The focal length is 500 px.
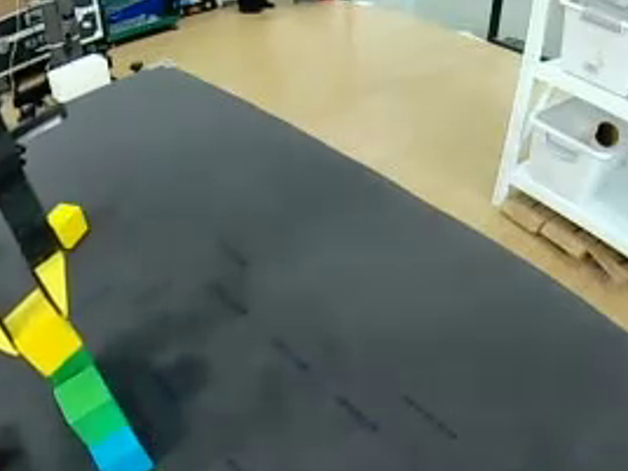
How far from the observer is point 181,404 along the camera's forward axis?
0.316 metres

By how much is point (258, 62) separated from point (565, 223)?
2048mm

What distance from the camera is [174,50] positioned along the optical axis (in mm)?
3196

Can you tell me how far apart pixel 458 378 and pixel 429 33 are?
3.437 m

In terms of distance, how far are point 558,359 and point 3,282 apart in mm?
504

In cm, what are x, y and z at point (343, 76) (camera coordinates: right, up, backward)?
(14.3, 88.4, -264.1)

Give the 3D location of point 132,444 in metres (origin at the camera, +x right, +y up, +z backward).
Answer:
(-0.111, -0.119, -0.262)

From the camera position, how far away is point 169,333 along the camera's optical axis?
36.6 centimetres

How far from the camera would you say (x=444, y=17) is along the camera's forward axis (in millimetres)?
3531

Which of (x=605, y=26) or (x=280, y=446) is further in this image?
(x=605, y=26)

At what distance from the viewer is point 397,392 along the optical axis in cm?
31.6

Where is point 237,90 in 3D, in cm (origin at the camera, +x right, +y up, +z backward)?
(-41.0, 77.6, -254.1)

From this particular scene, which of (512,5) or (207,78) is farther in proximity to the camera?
(512,5)

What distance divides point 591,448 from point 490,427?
7.4 centimetres

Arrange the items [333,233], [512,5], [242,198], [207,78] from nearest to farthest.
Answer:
1. [333,233]
2. [242,198]
3. [207,78]
4. [512,5]

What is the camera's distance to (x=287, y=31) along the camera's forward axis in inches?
130.53

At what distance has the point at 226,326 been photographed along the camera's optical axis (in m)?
0.369

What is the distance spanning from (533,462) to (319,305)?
19.6 cm

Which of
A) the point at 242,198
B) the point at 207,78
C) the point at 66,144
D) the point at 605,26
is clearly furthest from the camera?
the point at 207,78

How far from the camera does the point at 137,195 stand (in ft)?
1.690

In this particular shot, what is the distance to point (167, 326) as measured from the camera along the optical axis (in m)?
0.371

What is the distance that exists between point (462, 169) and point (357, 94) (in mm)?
796
